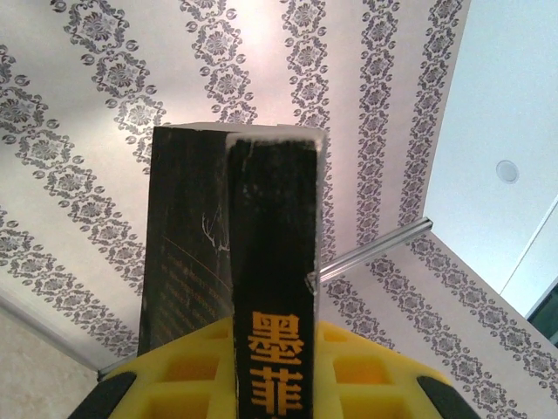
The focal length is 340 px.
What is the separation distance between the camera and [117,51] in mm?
422

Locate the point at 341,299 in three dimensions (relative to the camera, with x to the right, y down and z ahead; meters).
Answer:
(0.176, 0.225, 0.885)

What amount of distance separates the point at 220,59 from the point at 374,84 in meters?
0.29

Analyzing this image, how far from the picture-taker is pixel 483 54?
727 mm

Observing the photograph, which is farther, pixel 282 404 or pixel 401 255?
pixel 401 255

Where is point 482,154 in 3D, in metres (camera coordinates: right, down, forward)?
(0.516, -0.143, 0.837)

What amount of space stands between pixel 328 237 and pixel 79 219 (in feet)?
1.81

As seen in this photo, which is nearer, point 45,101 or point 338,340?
point 338,340

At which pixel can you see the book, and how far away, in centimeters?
(270, 253), 5.4 centimeters

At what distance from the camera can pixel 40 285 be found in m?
0.60

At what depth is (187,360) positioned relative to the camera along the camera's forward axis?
0.235 feet

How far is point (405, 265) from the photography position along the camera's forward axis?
0.92 metres

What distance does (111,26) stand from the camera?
0.40 meters

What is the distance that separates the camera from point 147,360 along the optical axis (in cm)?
6.8

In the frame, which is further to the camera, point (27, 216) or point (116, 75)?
point (27, 216)

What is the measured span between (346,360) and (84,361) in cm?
85.1

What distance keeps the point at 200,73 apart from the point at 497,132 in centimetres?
68.1

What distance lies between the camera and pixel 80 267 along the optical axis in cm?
61.1
